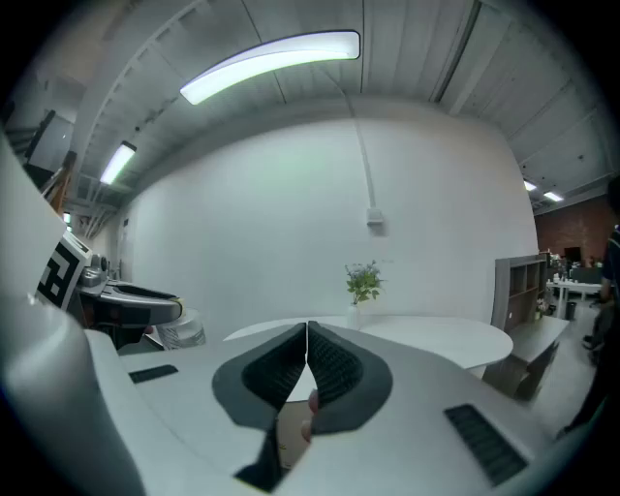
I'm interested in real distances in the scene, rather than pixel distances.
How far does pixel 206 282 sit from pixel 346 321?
1.013 m

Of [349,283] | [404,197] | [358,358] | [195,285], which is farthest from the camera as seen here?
[195,285]

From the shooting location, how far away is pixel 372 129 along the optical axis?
82.8 cm

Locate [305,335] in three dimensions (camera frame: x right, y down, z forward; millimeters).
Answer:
(-3, 66, 102)

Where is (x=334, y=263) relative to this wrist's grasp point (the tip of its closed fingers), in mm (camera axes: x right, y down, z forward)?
(148, 24, 707)

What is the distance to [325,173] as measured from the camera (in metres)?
0.864

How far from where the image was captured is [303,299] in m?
0.828

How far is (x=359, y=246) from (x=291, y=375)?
776 mm

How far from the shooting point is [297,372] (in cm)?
9.1

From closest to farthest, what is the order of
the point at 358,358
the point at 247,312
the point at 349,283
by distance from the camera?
the point at 358,358 → the point at 349,283 → the point at 247,312

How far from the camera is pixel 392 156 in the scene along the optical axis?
79.0cm

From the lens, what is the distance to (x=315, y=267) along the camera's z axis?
83.1 cm

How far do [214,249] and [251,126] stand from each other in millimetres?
1109

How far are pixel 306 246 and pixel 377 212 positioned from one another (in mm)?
444

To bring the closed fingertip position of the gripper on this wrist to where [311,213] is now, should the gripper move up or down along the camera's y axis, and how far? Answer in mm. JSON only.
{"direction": "up", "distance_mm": 267}

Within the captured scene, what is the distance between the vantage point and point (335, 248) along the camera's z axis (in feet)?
2.686

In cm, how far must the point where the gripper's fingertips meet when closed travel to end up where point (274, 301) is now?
82.4

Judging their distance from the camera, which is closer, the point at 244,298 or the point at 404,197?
the point at 404,197

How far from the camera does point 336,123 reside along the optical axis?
881 millimetres

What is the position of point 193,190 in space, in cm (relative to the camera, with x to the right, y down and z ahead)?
(-106.9, -54.3, 108.3)

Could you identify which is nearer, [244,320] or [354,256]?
[354,256]

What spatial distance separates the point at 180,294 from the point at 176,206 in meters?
0.846

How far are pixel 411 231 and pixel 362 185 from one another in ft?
1.288

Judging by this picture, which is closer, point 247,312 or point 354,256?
point 354,256

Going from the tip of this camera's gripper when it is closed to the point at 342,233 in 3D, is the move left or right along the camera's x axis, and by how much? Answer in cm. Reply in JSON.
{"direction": "right", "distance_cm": 19.4}

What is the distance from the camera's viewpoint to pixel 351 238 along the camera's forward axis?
0.807 metres

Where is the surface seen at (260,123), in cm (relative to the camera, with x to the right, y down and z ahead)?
(-43.1, -109.8, 100.7)
